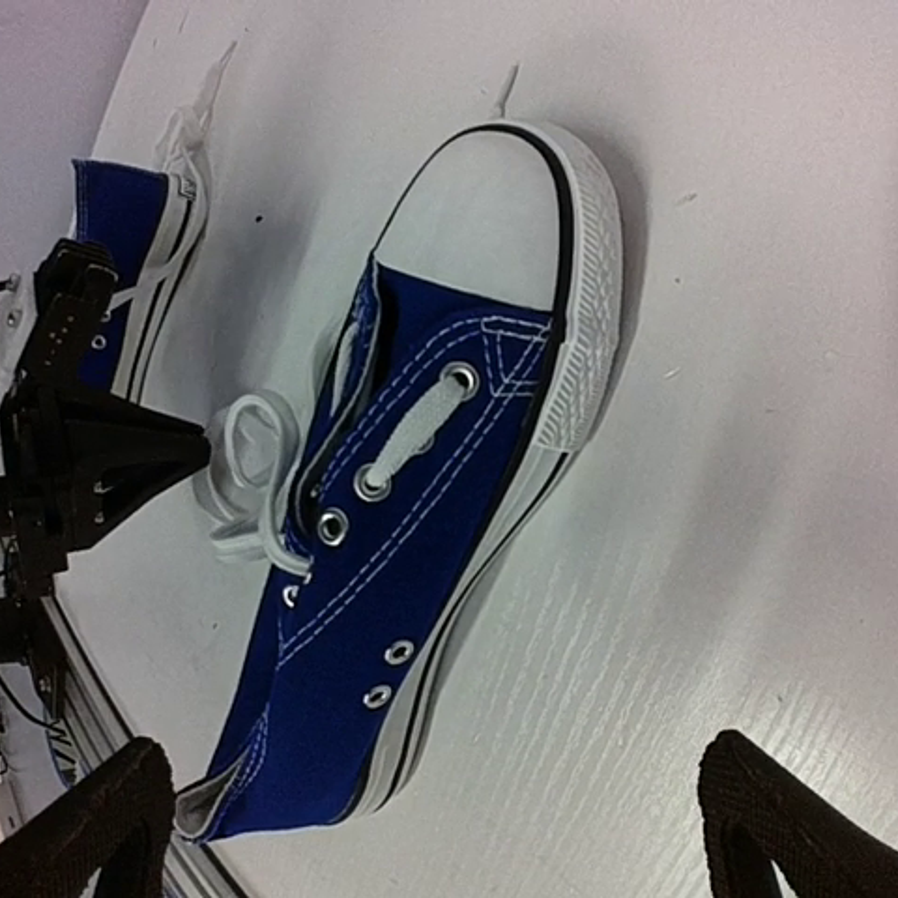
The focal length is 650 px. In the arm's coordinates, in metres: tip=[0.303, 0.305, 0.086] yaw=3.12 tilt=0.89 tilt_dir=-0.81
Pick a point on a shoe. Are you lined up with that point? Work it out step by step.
Shoe: at (464, 378)
Going straight down, the gripper lands at: (658, 670)
Offset right in the picture ≈ -0.031 m
Offset up in the picture ≈ 0.075 m
Picture right, in the arm's axes = (cos(yaw), sin(yaw)) = (cos(3.12), sin(3.12)) = (-1.000, 0.022)
Picture up, in the arm's axes = (-sin(yaw), cos(yaw)) = (-0.022, -1.000)
Move = offset right × picture right + offset up × picture up = -0.031 × (-1.000, 0.022) + 0.075 × (-0.022, -1.000) = (0.029, -0.076) m
Target = tip + move = (0.303, 0.305) + (0.029, -0.076) = (0.332, 0.229) m
Length of the move = √(0.029² + (-0.076)²) = 0.081 m
Lined up (within 0.02 m)? 0.081 ≥ 0.02, so no
